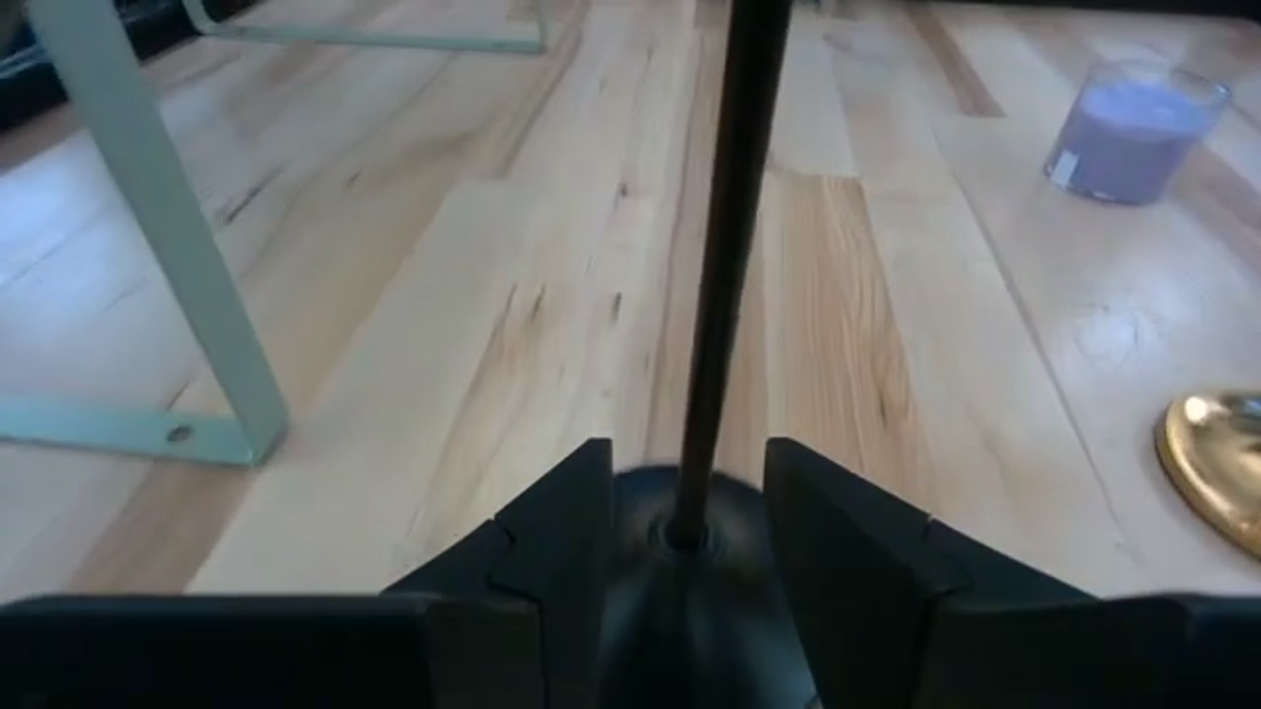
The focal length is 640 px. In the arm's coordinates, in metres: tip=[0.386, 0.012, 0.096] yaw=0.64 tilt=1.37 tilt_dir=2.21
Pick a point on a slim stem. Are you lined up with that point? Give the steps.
Slim stem: pixel (720, 257)
Where the gripper would land, going straight down: (693, 483)
Error right in the image ≈ 0.001 m
Error up in the image ≈ -0.011 m, ignoring height (the point only appears above the landing spot because of the viewpoint)
Image right, in the arm's axes = (cos(yaw), sin(yaw)) = (cos(0.64), sin(0.64)) = (0.802, 0.597)
Image up, in the arm's axes = (-sin(yaw), cos(yaw)) = (-0.597, 0.802)
Move = error right * image right + error up * image up = 0.001 * (0.802, 0.597) + (-0.011) * (-0.597, 0.802) = (0.007, -0.008) m
Goal = tip + move = (0.386, 0.012) + (0.007, -0.008) = (0.393, 0.004) m
Distance to move = sqrt(0.007^2 + (-0.008)^2) = 0.011 m
Lined up (within 0.02 m)? 0.011 < 0.02, so yes
